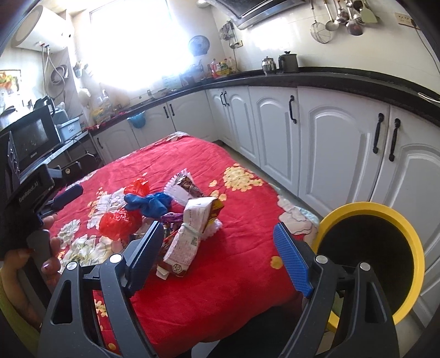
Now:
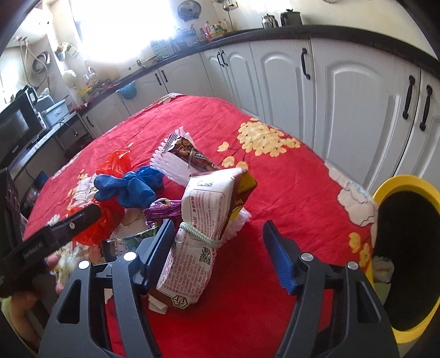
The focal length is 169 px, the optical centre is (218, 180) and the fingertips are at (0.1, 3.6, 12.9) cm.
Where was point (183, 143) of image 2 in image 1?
[186, 179]
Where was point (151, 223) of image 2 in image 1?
[164, 224]
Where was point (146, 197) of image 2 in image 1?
[161, 211]
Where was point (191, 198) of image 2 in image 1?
[189, 210]
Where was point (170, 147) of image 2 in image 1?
[178, 182]
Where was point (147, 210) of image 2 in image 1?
[163, 216]
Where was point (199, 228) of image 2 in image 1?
[192, 226]
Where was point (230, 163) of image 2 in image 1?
[216, 195]
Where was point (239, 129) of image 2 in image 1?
[224, 171]
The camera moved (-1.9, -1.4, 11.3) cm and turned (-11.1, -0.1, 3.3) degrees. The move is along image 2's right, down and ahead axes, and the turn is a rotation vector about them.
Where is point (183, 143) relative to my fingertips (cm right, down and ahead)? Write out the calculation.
Match in image 1: (186, 179)
Lens distortion: small
Corrected for the turn = (186, 179) rotated by (11.1, 0.1, -3.3) degrees = (185, 148)
Shift in y = 148 - 143 = 5 px, too small to triangulate
Depth by eye ≈ 17.1 cm
Right of the camera ≈ -3.7 cm
Down from the camera ≈ -3.9 cm
Offset = (right, down, depth) - fingertips = (-3.7, -3.9, 17.1) - (0.1, 3.6, 12.9) = (-3.8, -7.5, 4.2) cm
Between the fingers? no
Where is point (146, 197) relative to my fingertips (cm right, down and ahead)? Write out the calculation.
Match in image 1: (161, 211)
Lens distortion: small
Corrected for the turn = (161, 211) rotated by (11.1, 0.1, -3.3) degrees = (163, 181)
Shift in x = 163 - 146 = 17 px
Pixels from centre = 163 - 218 = -55 px
Depth = (focal length * move right - pixels from centre * move ahead) / shift = (169 * (-1.9) - (-55) * 11.3) / 17 = (-321.1 - (-621.5)) / 17 = 300.4 / 17 = 17.7 cm
Right of the camera ≈ -8.2 cm
Down from the camera ≈ 1.8 cm
Offset = (right, down, depth) - fingertips = (-8.2, 1.8, 17.7) - (0.1, 3.6, 12.9) = (-8.3, -1.8, 4.8) cm
Between the fingers? no
